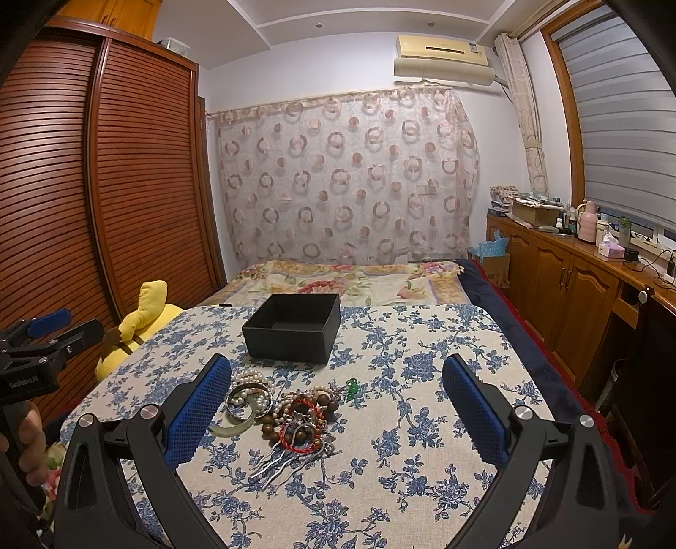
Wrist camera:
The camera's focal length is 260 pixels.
<question>Along the camera's viewing axis, how much farther is pixel (366, 262) than the desk near (423, 444)? I need it in centimeters.</question>
<answer>208.9</answer>
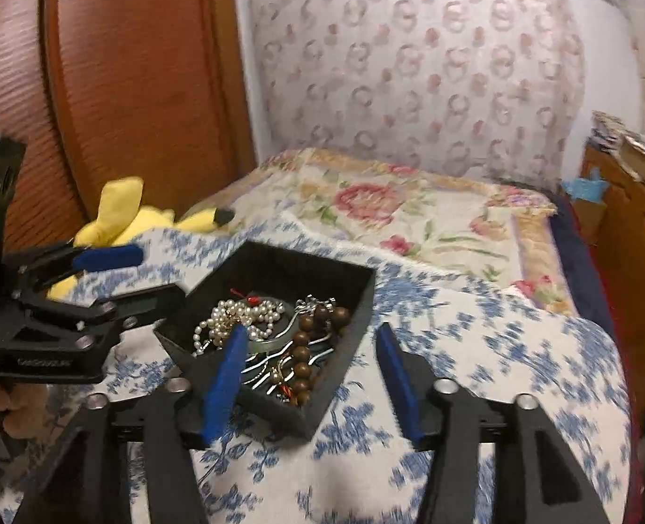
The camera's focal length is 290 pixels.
<question>Along the camera's viewing axis, how much farther is pixel (313, 416) than pixel (412, 412)? I need it in centimeters.</question>
<answer>9.3</answer>
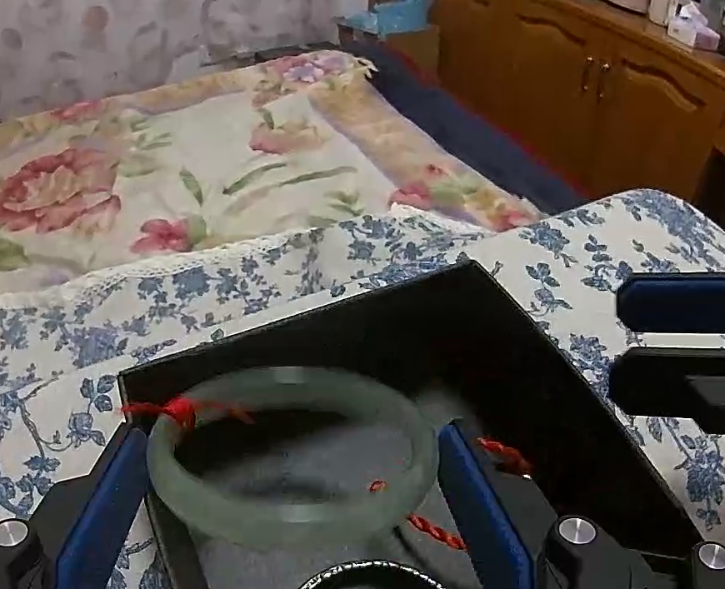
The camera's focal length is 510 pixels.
<question>Along the camera's viewing axis, how much farther is pixel (679, 447) than pixel (716, 351)? I need it in centimeters.</question>
<answer>9.7</answer>
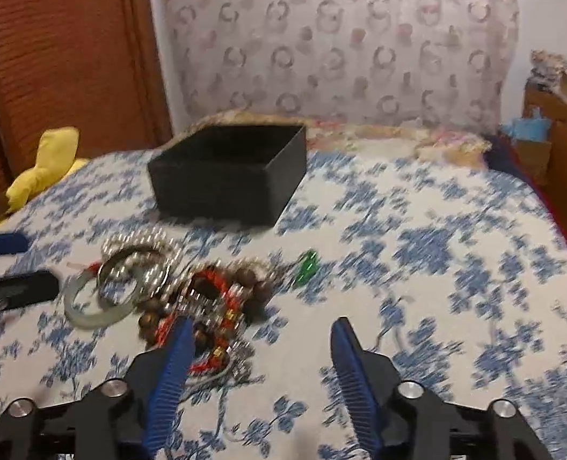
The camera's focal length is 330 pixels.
<question>Along the camera's viewing axis, how much farther is pixel (341, 425) than pixel (158, 409)? I need it in centimeters.</question>
<answer>7.1</answer>
